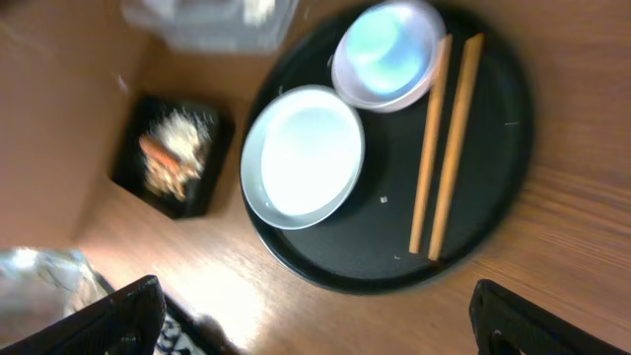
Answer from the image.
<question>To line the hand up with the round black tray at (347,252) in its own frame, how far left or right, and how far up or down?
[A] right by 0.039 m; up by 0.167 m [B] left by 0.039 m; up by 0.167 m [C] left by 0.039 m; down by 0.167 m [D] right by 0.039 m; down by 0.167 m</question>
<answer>[D] right by 0.039 m; down by 0.167 m</answer>
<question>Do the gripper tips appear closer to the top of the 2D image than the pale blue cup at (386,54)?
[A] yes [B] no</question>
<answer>[B] no</answer>
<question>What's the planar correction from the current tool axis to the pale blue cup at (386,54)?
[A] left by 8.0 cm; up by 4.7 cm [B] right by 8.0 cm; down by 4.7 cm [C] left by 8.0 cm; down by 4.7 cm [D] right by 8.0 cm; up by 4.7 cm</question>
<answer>[D] right by 8.0 cm; up by 4.7 cm</answer>
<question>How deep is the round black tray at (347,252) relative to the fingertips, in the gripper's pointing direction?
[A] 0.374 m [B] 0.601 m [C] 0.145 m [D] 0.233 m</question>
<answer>[D] 0.233 m</answer>
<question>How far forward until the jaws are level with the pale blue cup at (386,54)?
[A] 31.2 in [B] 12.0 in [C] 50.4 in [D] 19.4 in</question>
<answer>[B] 12.0 in</answer>
